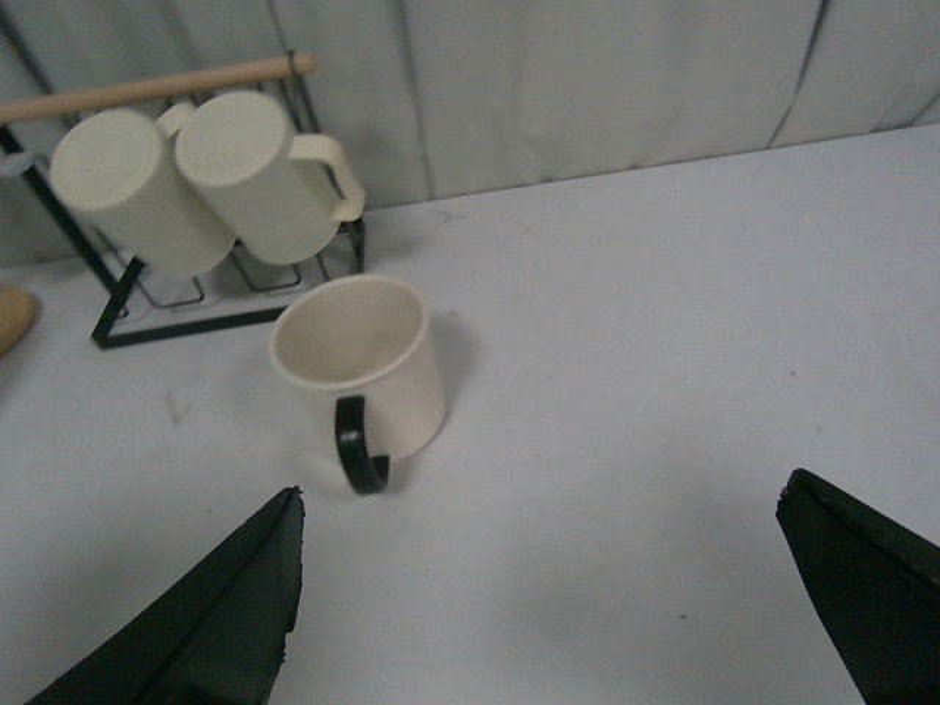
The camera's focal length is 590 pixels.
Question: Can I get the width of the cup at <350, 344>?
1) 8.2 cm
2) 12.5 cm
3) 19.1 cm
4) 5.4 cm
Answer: 1)

